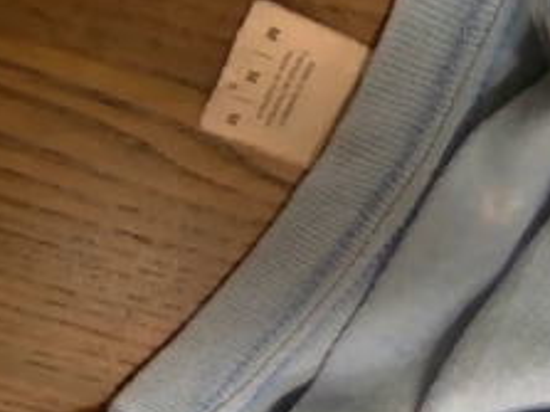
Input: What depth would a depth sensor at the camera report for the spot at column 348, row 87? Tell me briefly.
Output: 14.7 centimeters or so.
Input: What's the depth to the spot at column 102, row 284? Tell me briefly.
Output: Depth: 17.2 centimeters.
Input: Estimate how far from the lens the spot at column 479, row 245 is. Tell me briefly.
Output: About 15.4 centimeters.
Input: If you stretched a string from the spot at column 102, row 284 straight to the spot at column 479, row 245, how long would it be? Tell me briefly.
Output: Straight line: 7.8 centimeters.
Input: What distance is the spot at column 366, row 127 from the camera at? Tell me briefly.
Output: Around 14.8 centimeters.
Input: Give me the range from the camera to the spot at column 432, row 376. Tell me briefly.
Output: Roughly 16.8 centimeters from the viewpoint.
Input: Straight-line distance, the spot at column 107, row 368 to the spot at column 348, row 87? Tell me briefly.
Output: About 8.4 centimeters apart.
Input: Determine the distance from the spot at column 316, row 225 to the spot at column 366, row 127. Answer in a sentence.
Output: The distance is about 2.3 centimeters.
